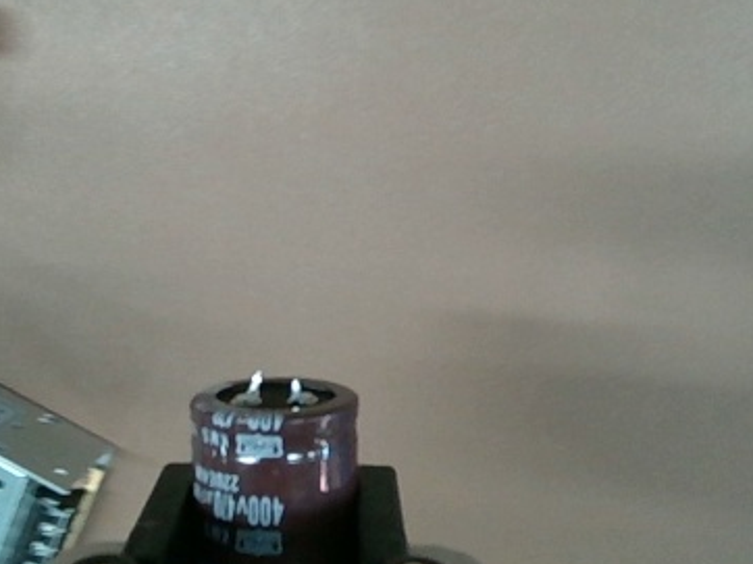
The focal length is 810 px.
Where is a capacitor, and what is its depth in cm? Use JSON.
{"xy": [275, 527], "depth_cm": 13.1}
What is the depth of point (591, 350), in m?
0.274
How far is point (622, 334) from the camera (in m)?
0.271
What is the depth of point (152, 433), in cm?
30.8
